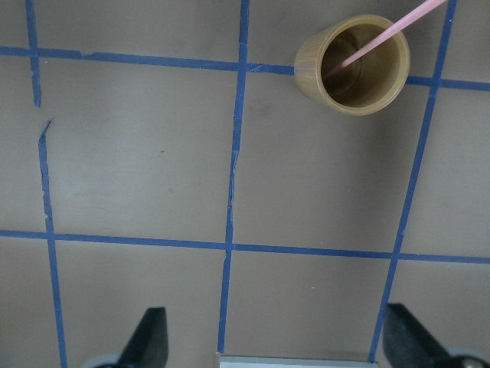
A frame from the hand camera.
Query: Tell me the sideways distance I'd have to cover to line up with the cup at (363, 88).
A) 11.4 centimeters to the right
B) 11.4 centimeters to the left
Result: A
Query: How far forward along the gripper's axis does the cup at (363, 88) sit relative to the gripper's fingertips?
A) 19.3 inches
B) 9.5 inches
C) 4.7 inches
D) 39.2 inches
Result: B
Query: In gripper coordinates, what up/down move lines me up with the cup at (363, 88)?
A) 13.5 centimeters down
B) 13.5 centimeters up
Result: B
